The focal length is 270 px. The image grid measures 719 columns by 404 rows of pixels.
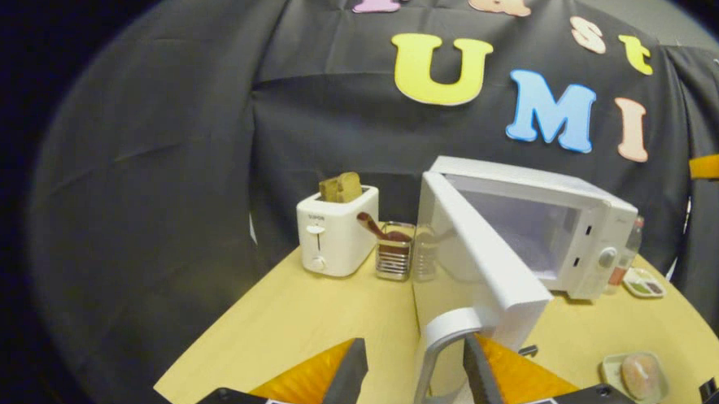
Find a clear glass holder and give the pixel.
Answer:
(394, 254)

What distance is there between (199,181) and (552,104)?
4.093 feet

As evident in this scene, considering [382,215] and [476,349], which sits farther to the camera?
[382,215]

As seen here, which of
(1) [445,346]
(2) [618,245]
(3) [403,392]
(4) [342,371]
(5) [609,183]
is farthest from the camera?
(5) [609,183]

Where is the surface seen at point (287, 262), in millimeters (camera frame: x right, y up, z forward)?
(-190, -168, 637)

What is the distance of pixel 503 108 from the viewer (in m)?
0.77

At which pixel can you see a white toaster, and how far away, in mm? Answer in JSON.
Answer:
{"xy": [336, 229], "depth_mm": 519}

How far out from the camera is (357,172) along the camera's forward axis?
2.974ft

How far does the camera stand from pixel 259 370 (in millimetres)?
295

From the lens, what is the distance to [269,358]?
0.32m

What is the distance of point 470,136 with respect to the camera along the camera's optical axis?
2.680 ft

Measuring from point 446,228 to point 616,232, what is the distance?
42.3 centimetres

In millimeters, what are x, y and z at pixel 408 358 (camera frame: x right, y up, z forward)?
(64, -271, 325)

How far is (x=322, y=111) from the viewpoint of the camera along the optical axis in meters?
0.86

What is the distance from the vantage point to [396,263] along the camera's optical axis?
1.799 feet

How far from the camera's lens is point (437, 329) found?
0.15 m

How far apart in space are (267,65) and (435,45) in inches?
24.04

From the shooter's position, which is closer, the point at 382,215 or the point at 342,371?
the point at 342,371

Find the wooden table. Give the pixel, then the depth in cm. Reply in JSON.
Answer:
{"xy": [284, 325], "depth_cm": 40.6}

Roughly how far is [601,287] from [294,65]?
3.963 ft
